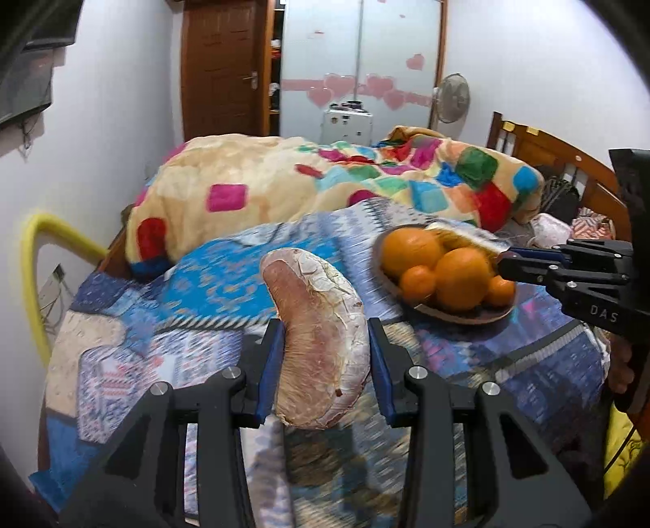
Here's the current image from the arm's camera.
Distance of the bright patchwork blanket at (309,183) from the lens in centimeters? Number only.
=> 57.1
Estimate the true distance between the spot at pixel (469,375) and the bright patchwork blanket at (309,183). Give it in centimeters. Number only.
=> 51.3
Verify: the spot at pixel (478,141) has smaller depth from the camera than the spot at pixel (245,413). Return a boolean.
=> False
